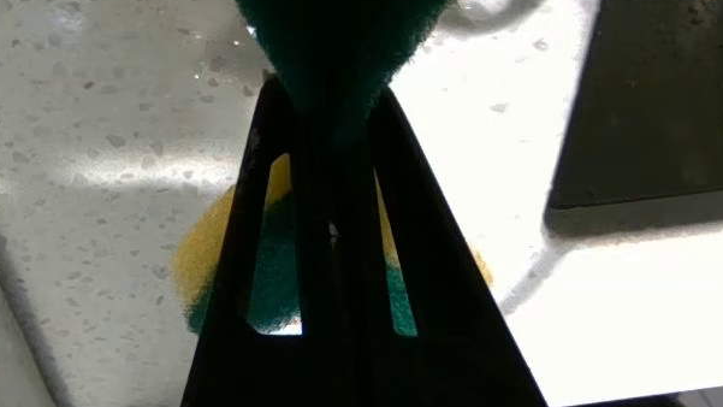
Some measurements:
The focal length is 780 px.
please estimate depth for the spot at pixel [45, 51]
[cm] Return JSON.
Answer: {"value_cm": 15.8}
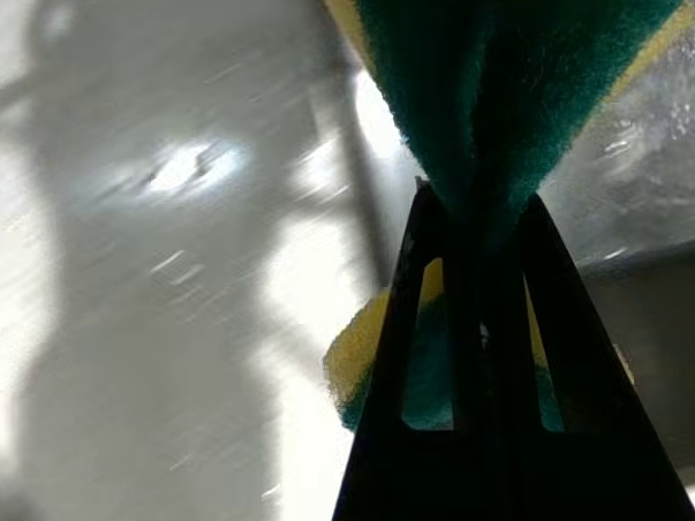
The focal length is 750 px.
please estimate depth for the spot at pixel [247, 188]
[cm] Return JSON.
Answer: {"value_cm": 25.4}
